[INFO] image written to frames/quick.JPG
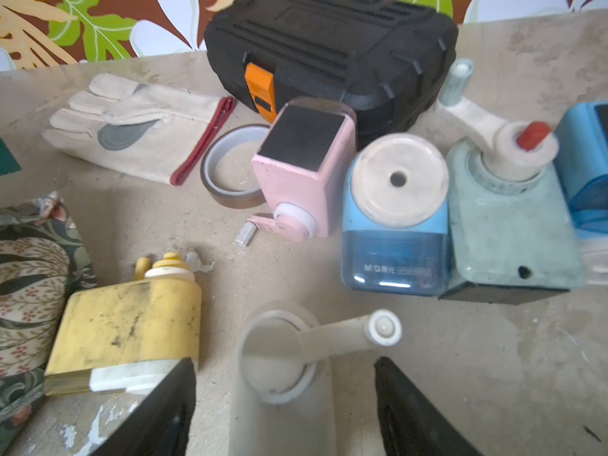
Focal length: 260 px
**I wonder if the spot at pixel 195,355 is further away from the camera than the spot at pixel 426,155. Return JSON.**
{"estimate": true}

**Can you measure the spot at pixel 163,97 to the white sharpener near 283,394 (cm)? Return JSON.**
{"estimate_cm": 34.7}

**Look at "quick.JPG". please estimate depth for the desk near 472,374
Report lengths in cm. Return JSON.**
{"estimate_cm": 16.4}

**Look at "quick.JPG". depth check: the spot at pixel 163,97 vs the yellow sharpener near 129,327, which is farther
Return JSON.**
{"estimate": "spot at pixel 163,97"}

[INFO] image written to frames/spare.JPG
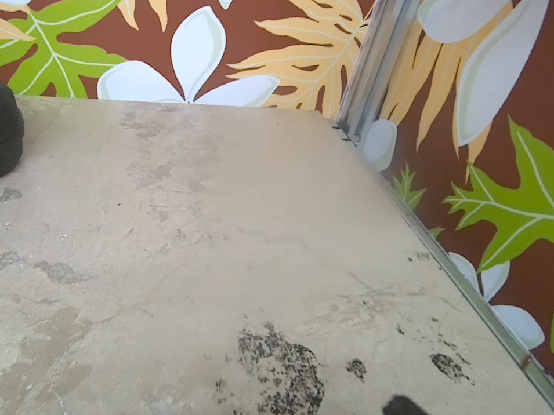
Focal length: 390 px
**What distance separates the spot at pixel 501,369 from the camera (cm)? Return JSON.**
{"estimate_cm": 28.0}

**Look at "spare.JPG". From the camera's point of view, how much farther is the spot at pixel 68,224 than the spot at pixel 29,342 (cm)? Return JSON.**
{"estimate_cm": 7.1}

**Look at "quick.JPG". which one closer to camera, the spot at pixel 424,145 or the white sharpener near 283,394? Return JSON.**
{"estimate": "white sharpener near 283,394"}

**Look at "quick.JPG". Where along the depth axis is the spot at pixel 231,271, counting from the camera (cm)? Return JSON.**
{"estimate_cm": 21.0}

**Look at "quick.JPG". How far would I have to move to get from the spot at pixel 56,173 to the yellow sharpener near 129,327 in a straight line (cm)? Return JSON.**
{"estimate_cm": 27.7}

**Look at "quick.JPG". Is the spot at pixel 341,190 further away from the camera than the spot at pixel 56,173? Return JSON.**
{"estimate": false}

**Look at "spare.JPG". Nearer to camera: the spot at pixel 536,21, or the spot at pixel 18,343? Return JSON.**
{"estimate": "spot at pixel 18,343"}

